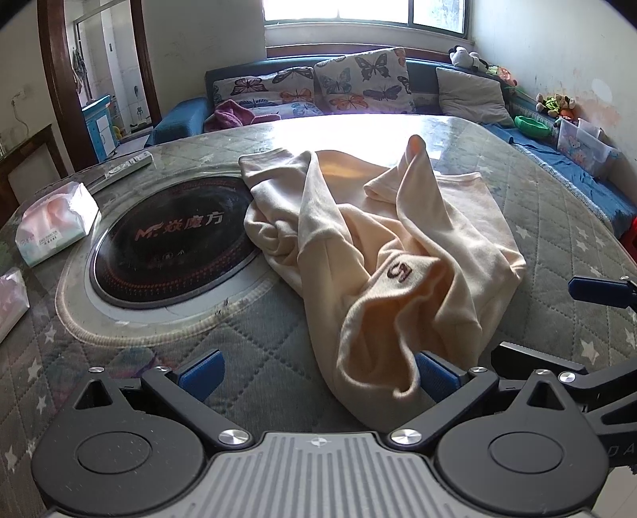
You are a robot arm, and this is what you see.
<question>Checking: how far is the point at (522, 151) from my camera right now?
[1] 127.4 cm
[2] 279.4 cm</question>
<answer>1</answer>
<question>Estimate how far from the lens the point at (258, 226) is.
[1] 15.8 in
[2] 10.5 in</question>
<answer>2</answer>
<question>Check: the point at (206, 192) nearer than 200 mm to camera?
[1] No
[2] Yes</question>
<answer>1</answer>
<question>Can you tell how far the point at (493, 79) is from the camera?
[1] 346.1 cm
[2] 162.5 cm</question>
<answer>2</answer>
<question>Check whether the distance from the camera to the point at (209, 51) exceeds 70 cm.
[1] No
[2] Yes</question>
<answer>2</answer>
